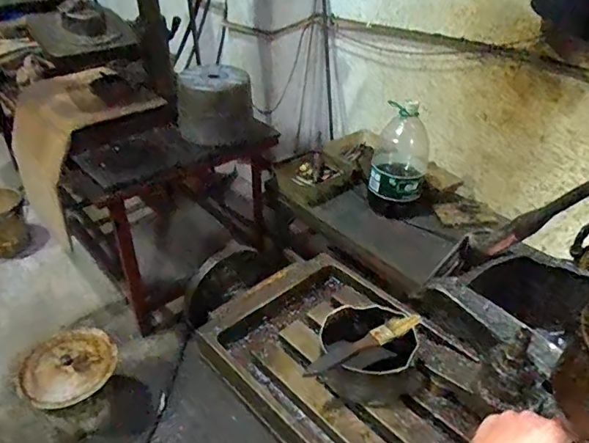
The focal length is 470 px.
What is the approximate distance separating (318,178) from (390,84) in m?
0.58

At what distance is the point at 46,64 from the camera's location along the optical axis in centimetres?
175.2

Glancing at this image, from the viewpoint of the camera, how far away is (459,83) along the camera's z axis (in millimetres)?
1679

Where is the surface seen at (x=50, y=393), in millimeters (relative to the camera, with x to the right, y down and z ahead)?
(-628, 443, 1217)

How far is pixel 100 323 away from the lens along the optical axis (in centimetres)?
172.5

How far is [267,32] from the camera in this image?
2015 millimetres

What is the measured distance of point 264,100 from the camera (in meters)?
2.21

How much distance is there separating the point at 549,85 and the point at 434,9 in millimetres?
476

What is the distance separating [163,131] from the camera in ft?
5.21

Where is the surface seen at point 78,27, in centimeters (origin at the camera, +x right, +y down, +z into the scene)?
(-69.0, -61.7, 150.4)

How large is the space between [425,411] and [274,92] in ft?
6.05

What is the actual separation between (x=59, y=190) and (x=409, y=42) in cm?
143.0

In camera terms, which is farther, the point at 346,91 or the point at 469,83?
the point at 346,91

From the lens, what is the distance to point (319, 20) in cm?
201.2

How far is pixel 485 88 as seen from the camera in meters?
1.62

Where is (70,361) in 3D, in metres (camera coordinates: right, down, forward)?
(-0.621, 0.389, 1.311)

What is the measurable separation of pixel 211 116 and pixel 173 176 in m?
0.23

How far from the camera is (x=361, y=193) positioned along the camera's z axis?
1.66 meters

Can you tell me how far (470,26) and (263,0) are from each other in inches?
33.54

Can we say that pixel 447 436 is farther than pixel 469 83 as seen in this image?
No

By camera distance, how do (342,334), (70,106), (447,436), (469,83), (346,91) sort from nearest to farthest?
1. (447,436)
2. (342,334)
3. (70,106)
4. (469,83)
5. (346,91)

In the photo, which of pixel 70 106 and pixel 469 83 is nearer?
pixel 70 106

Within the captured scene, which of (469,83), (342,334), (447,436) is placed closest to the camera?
(447,436)
